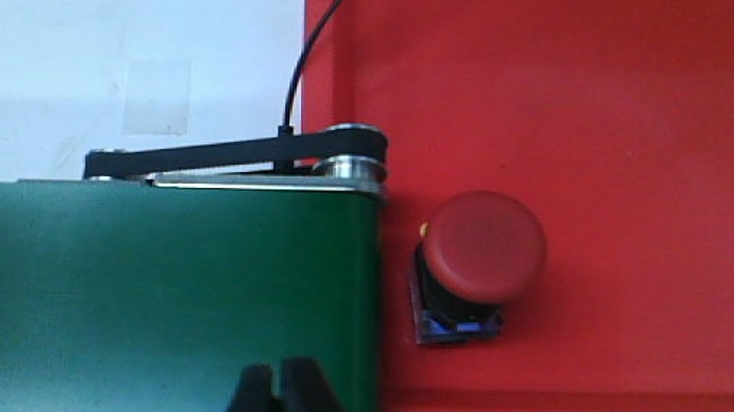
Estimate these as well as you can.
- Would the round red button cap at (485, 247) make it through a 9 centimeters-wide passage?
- yes
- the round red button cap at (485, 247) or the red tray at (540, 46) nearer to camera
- the round red button cap
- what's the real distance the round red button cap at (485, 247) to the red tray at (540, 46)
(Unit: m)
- 0.153 meters
